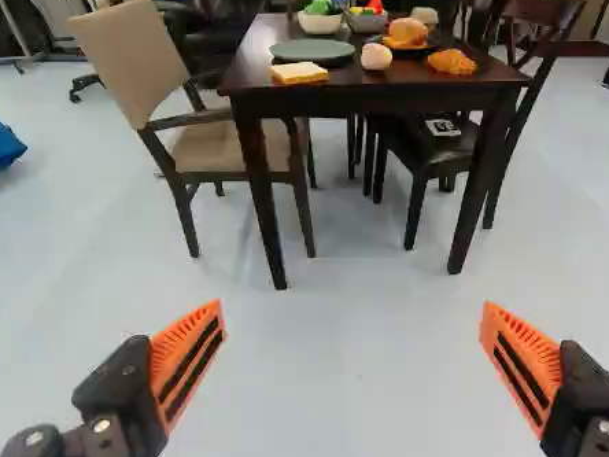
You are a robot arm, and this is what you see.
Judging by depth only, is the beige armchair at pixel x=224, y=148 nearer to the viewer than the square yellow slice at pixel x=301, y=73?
No
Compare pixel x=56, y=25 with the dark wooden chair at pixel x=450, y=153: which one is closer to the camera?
Should be the dark wooden chair at pixel x=450, y=153.
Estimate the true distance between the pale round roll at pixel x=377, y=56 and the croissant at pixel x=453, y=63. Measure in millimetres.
It comes to 193 millimetres.
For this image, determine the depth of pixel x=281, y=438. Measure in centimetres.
It's roughly 85.5 centimetres from the lens.
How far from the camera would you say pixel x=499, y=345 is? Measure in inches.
5.7 inches, roughly.
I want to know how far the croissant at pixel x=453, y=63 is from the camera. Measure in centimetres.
It's roughly 79.8 centimetres from the lens.
